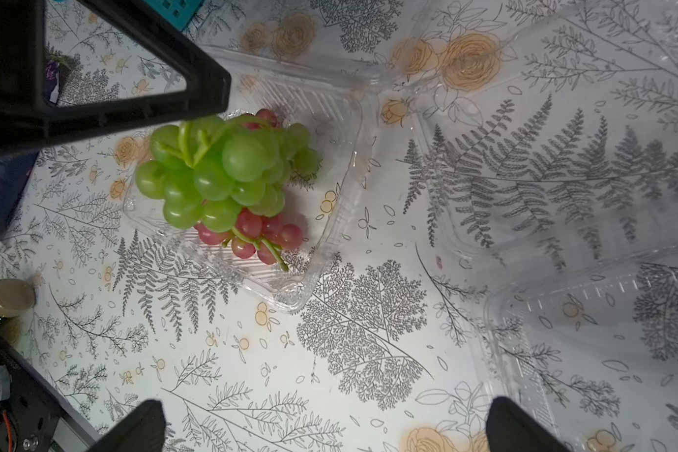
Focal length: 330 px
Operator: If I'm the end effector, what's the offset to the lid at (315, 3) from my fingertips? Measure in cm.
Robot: 0.8 cm to the left, 12.2 cm up and 26.9 cm forward
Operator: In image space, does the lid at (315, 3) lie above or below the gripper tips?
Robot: above
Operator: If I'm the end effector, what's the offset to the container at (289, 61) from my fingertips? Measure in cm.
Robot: 3.0 cm to the left, 8.1 cm up and 25.1 cm forward
